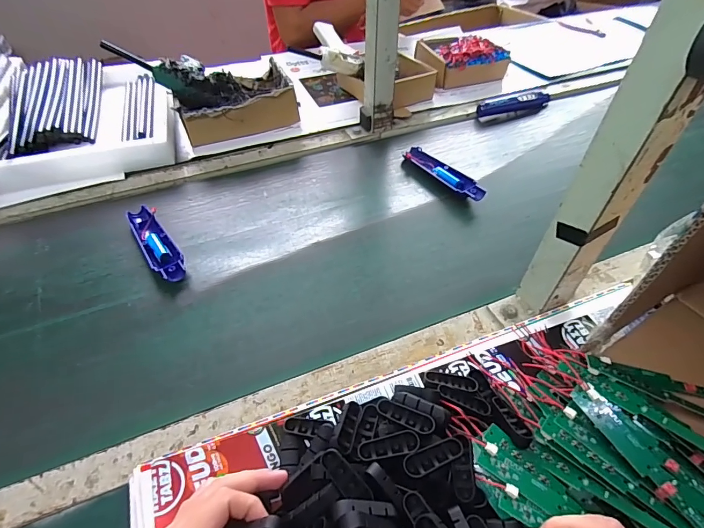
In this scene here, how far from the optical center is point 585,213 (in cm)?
35.7

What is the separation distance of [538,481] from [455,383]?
0.321 ft

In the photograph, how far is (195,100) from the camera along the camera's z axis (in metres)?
0.710

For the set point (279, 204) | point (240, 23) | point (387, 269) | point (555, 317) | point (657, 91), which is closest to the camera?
point (657, 91)

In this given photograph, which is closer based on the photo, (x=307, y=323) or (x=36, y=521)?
(x=36, y=521)

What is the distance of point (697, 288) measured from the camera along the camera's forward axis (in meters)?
0.530

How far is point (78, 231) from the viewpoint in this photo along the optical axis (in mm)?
571

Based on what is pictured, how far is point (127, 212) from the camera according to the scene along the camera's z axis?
583mm

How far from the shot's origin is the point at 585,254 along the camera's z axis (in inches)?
15.65

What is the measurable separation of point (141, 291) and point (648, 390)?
0.557m

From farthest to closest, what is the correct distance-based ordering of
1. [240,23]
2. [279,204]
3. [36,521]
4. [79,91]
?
[240,23], [79,91], [279,204], [36,521]

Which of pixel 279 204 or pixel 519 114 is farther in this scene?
pixel 519 114

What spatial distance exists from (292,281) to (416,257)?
16.9cm

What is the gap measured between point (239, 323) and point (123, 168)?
39.1 cm

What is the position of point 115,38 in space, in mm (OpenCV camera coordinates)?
(-1378, -1315, 2284)

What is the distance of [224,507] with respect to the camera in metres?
0.266

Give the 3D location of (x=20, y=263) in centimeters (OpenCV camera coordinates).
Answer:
(-45.9, -0.1, 54.0)

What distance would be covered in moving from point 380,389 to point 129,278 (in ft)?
1.169

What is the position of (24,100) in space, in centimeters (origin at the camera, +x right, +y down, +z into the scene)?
(-60.5, -30.2, 72.3)

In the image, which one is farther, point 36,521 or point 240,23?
point 240,23

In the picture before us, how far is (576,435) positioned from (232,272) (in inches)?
16.25

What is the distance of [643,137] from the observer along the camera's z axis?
29.5 cm

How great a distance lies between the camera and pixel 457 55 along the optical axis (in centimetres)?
86.0
